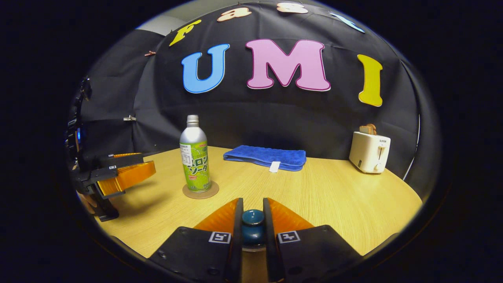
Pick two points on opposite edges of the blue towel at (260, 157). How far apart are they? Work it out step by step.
Actual size ≈ 36.0 cm
Opposite edges: (224, 154), (305, 161)
Size in the image = √((305 − 224)² + (161 − 154)²) = 81 px
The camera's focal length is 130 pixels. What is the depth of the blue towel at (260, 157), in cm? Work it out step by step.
Depth = focal length × actual size ÷ size in the image = 130 × 36.0 ÷ 81 = 57.8 cm
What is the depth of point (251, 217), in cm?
10.6
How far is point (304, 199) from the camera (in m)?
0.260
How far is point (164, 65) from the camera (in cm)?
56.0
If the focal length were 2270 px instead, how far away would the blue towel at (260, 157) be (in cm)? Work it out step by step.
Depth = focal length × actual size ÷ size in the image = 2270 × 36.0 ÷ 81 = 1008.9 cm
